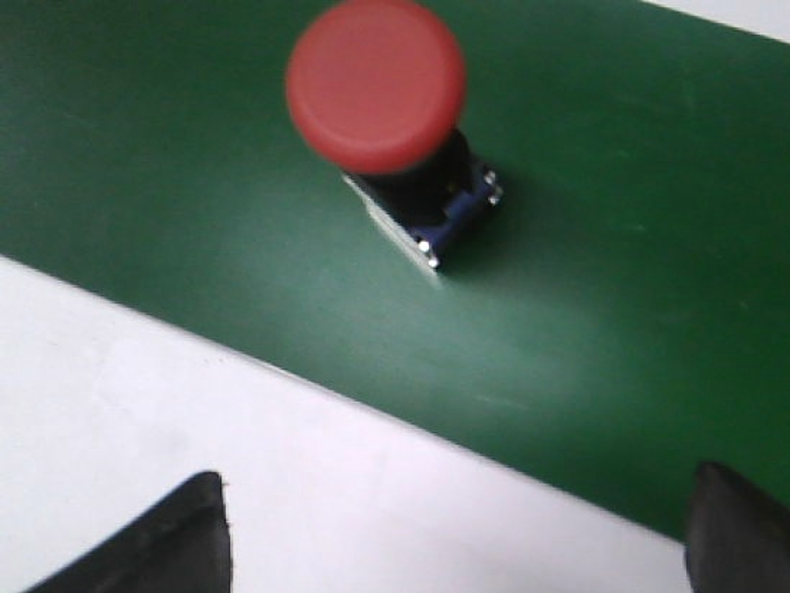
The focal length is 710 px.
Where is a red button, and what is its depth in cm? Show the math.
Pixel: (376, 71)
Edges: (287, 87), (464, 87)
Span in the image = 464 - 287 = 177 px
Actual span ≈ 3.4 cm
Distance from the camera = focal length * actual span / span in the image = 710 * 3.4 / 177 = 13.6 cm
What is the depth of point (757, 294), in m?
0.207
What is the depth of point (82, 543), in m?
0.283
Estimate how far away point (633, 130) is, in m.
0.219
